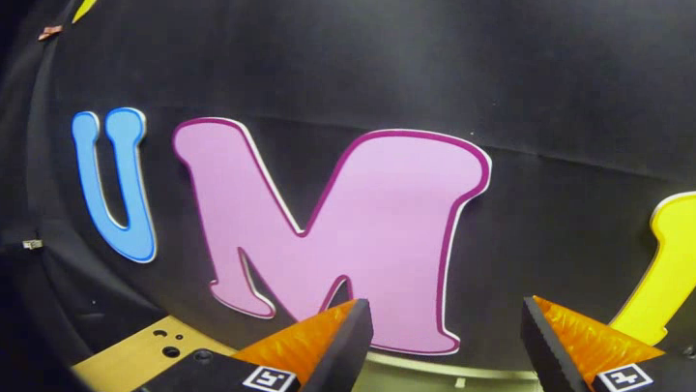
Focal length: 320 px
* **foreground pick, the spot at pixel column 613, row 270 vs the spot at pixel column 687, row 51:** The spot at pixel column 687, row 51.
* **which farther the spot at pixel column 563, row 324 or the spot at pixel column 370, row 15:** The spot at pixel column 370, row 15.
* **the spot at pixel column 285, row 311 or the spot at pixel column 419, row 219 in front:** The spot at pixel column 419, row 219.
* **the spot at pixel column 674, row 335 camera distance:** 20.2 cm.
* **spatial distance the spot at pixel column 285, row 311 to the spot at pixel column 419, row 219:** 23.4 cm.
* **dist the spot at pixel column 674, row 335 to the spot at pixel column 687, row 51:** 41.8 cm.
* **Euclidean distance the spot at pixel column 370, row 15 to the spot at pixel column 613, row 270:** 34.9 cm.
